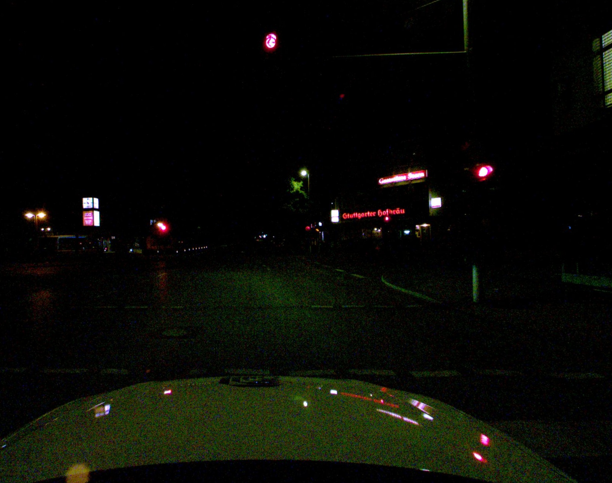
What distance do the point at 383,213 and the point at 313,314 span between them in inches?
1243

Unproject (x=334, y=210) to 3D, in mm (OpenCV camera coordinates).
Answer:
(3167, -3464, 42918)

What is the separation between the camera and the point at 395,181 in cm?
3699

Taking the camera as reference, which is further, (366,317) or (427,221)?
(427,221)

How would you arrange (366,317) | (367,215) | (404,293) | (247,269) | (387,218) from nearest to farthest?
(366,317) → (404,293) → (247,269) → (387,218) → (367,215)

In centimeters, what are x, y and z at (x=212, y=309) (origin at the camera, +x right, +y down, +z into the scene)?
(-202, 145, 784)

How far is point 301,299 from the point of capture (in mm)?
9348

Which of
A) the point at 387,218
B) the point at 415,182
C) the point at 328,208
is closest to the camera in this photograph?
the point at 387,218

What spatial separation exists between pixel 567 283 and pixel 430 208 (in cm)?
2438

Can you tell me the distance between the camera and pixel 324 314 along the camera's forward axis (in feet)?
24.9

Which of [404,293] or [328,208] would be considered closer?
[404,293]

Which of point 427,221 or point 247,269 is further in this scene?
point 427,221

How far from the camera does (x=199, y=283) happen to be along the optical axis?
40.7 feet

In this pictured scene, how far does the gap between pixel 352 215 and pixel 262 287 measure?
29965 mm

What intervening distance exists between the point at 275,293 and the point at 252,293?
2.10 feet

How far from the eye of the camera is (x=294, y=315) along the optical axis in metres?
7.43

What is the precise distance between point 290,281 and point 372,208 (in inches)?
1072

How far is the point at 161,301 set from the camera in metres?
8.71

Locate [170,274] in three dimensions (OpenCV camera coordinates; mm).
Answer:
(-6069, 1473, 15981)

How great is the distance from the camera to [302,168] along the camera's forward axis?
4346 centimetres

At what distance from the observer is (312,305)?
8.59 m

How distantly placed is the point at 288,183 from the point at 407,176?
11.2 m

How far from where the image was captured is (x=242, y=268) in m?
19.7
